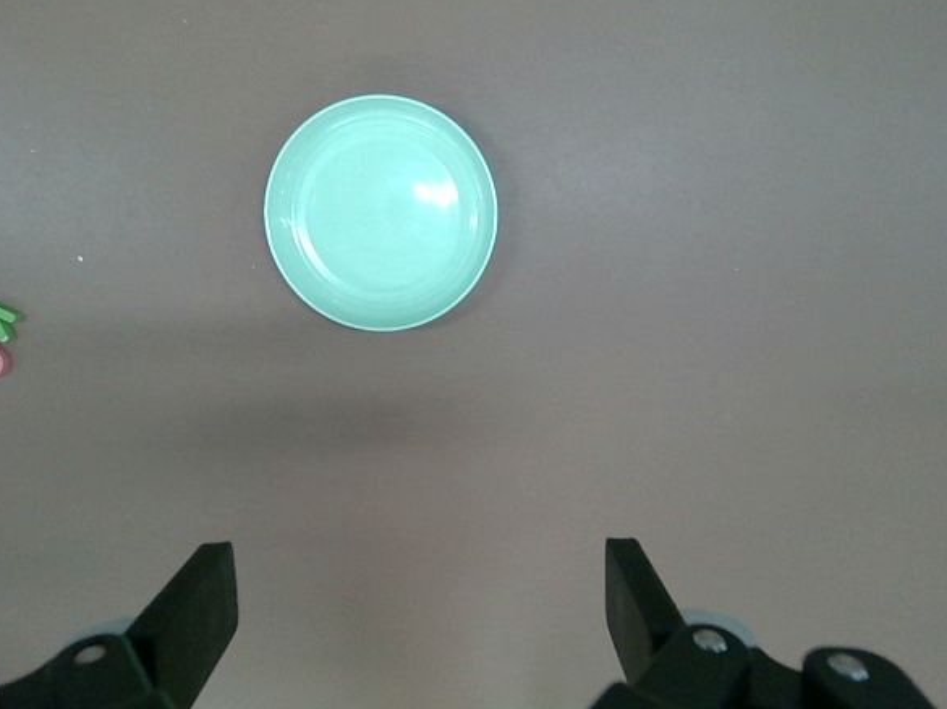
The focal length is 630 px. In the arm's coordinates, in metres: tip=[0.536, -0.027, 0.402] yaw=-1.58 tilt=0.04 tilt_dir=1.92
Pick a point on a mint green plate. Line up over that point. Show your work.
Mint green plate: pixel (381, 206)
Going straight down, the gripper lands at: (462, 330)
Offset right in the image ≈ -0.071 m
Offset up in the image ≈ 0.111 m
Image right, in the arm's axes = (cos(yaw), sin(yaw)) = (cos(-1.58), sin(-1.58)) = (-0.009, -1.000)
Image up, in the arm's axes = (-sin(yaw), cos(yaw)) = (1.000, -0.009)
Move = offset right * image right + offset up * image up = -0.071 * (-0.009, -1.000) + 0.111 * (1.000, -0.009) = (0.112, 0.070) m
Target = tip + move = (0.536, -0.027) + (0.112, 0.070) = (0.648, 0.043) m
Length of the move = sqrt(0.112^2 + 0.070^2) = 0.132 m
Lined up to begin with (within 0.02 m)? 0.132 >= 0.02, so no
